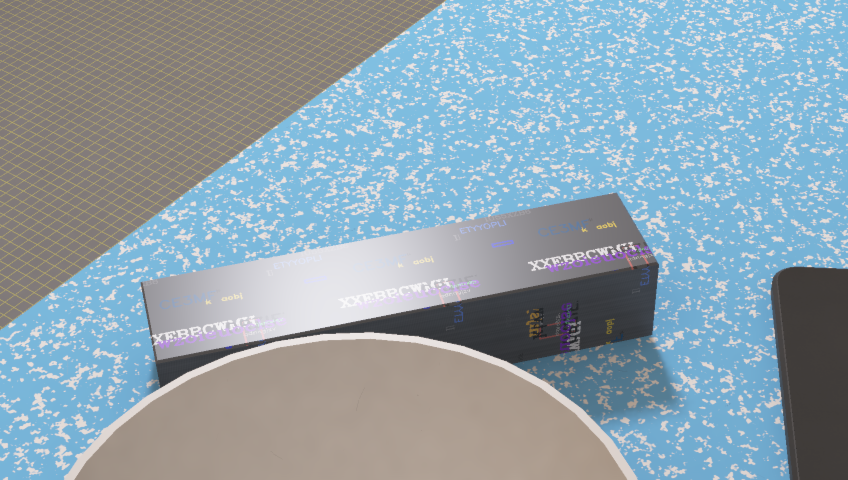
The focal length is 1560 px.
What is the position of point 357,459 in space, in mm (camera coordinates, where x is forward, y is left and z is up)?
(525, 22, -74)

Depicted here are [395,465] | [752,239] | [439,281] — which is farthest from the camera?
[752,239]

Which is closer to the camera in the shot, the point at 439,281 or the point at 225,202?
the point at 439,281

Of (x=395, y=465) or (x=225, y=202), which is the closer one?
(x=395, y=465)

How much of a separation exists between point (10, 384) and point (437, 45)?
0.907 ft

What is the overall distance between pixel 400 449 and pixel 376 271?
74mm

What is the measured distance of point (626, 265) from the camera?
0.57 meters

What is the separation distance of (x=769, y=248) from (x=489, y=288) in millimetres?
136

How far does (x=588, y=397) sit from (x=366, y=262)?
0.311 ft

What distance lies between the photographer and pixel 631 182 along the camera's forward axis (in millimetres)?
665

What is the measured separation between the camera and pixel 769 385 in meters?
0.57

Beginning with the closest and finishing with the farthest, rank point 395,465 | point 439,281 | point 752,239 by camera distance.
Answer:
point 395,465, point 439,281, point 752,239

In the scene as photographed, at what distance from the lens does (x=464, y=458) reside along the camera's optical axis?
0.52 metres

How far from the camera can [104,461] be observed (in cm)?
48.6

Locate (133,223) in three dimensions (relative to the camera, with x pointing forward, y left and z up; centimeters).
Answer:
(166.1, 30.9, 1.8)

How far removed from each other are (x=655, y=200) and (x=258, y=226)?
167mm

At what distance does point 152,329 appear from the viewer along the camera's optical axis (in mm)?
548

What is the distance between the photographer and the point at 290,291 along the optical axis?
0.56 m

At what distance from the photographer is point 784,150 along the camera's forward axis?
2.231ft

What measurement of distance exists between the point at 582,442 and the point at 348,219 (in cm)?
19.5

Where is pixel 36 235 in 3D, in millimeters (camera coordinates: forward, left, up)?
(1650, 410, 5)

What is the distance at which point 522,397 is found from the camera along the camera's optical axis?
1.655 feet

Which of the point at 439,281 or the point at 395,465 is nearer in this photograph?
the point at 395,465
